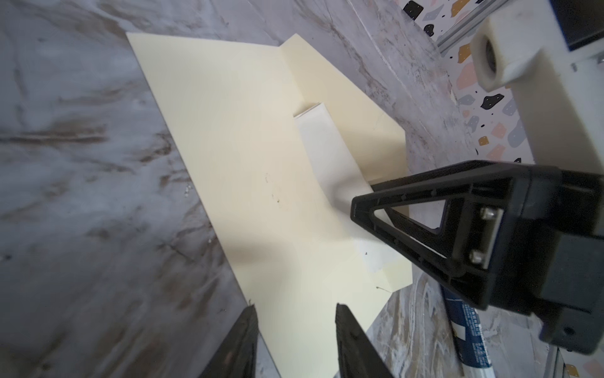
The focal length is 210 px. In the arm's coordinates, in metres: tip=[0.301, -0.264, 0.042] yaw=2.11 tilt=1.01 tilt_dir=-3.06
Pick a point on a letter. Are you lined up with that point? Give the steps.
Letter: at (324, 147)
Where the gripper would land if lowered vertically: (264, 316)
Gap right in the image ≈ 0.041 m
Gap up in the image ≈ 0.114 m
Image right, in the arm's axes = (cos(yaw), sin(yaw)) = (cos(2.11), sin(2.11)) = (-0.513, 0.858)
Image up, in the arm's axes = (-sin(yaw), cos(yaw)) = (-0.858, -0.513)
Move = gap right × image right + gap up × image up = 0.041 × (-0.513, 0.858) + 0.114 × (-0.858, -0.513) = (-0.119, -0.023) m
New position = tip + move = (0.301, -0.264) + (-0.119, -0.023) = (0.182, -0.287) m
Length of the move = √((-0.119)² + (-0.023)²) = 0.121 m
Lined up (within 0.02 m)? 0.121 ≥ 0.02, so no
